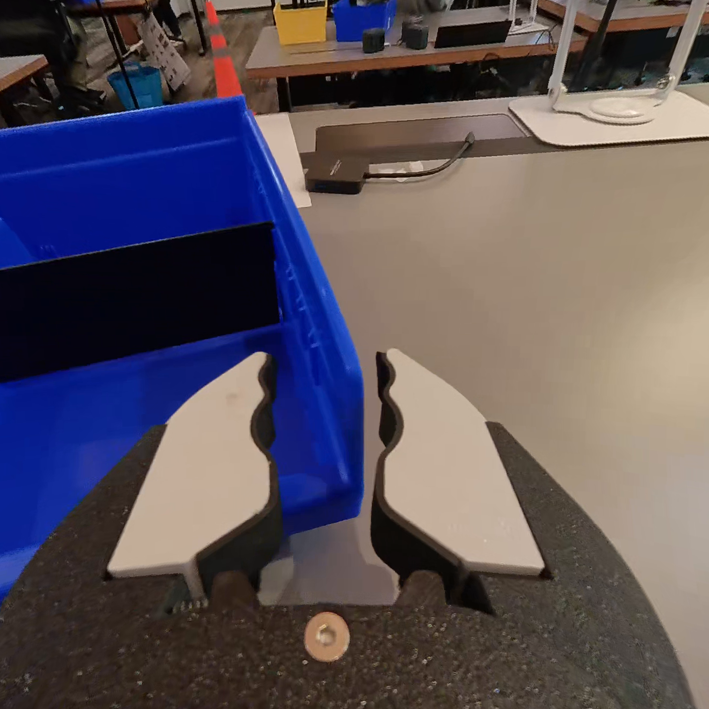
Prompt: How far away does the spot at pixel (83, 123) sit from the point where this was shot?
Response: Approximately 25.7 centimetres

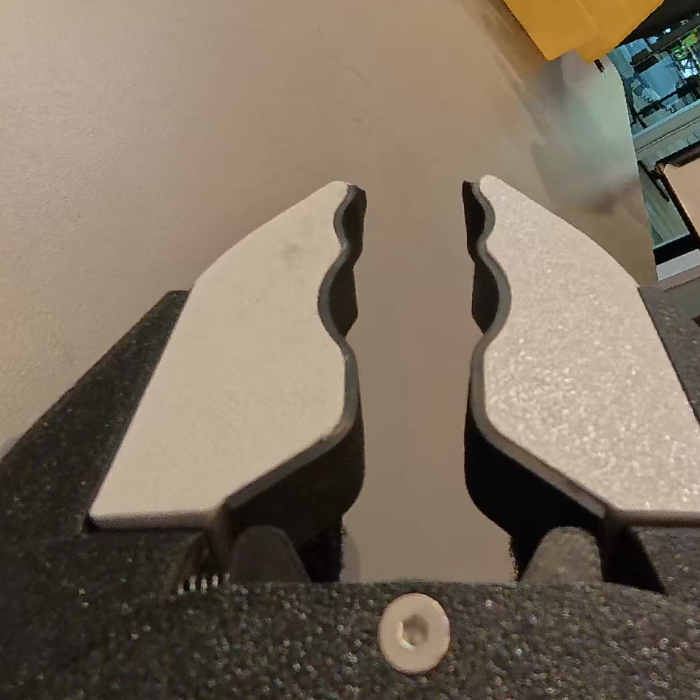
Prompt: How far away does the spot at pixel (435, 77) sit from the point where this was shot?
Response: Approximately 29.4 centimetres

